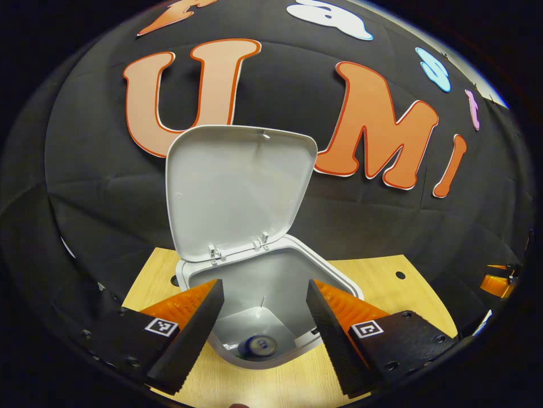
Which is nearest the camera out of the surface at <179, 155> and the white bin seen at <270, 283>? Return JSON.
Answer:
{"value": "surface at <179, 155>"}
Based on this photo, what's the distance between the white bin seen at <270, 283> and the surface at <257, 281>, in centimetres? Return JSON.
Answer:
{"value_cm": 4.0}
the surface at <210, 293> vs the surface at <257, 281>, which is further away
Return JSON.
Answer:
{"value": "surface at <257, 281>"}
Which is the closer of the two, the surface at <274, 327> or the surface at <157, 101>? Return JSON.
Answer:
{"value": "surface at <157, 101>"}
